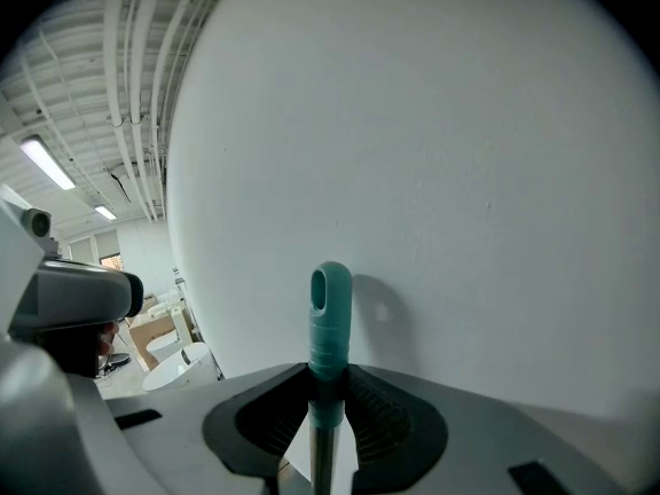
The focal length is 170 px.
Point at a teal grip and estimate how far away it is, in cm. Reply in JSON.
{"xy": [329, 317], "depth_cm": 9.4}
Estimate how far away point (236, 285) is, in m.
0.233
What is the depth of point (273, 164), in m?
0.119
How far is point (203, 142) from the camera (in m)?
0.240
